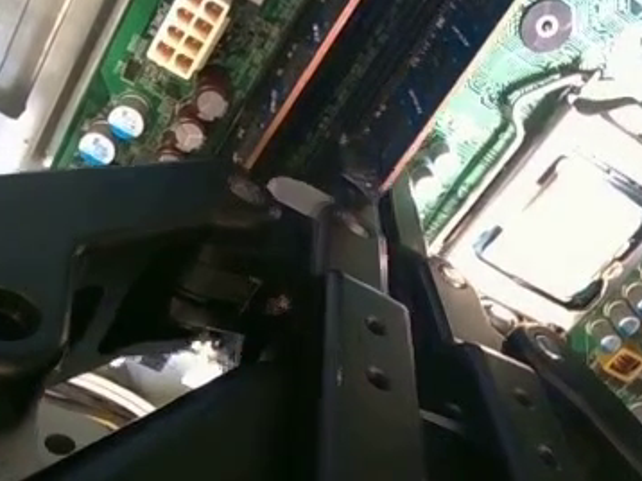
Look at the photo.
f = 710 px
pixel (56, 350) depth (centimeters) = 6.9
more remote of pixel (641, 313) and pixel (92, 359) = pixel (641, 313)
pixel (624, 207) camera depth (centimeters) = 17.7
estimated depth of pixel (323, 200) (centimeters) = 13.3
pixel (608, 442) depth (from camera) (centimeters) = 9.9
spatial distance pixel (18, 79) to pixel (92, 359) (centimeters) = 10.5
